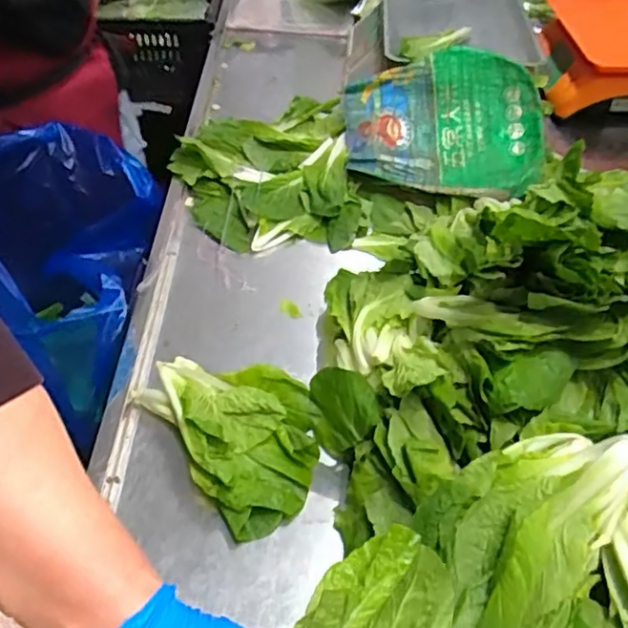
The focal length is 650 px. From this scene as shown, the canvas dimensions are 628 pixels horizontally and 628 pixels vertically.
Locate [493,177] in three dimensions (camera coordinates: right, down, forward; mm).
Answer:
(252, -190, 898)

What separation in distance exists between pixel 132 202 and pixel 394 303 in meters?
0.42

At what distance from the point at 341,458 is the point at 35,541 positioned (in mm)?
332

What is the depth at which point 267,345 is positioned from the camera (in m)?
0.74

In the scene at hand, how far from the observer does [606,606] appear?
1.497 feet

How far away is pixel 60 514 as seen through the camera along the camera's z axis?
328 millimetres

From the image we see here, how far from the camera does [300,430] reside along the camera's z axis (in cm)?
62.1

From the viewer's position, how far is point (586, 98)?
98.8cm

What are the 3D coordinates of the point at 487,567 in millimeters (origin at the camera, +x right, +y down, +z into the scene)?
(126, 185, 477)

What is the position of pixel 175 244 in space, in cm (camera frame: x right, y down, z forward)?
(-17.6, -8.8, 82.6)

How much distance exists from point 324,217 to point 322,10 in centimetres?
65.5

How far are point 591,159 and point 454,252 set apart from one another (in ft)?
1.50

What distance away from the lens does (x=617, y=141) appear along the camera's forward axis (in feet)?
3.50

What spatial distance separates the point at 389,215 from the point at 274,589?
493 millimetres

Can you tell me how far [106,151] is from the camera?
0.87 m

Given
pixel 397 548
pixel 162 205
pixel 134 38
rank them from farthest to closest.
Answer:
1. pixel 134 38
2. pixel 162 205
3. pixel 397 548

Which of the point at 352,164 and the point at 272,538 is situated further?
the point at 352,164

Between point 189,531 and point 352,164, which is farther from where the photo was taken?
point 352,164

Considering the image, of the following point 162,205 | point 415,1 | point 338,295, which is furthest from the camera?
point 415,1

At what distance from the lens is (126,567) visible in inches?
13.14

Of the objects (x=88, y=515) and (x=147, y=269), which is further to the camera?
(x=147, y=269)

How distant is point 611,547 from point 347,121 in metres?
0.70

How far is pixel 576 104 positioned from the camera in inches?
39.24
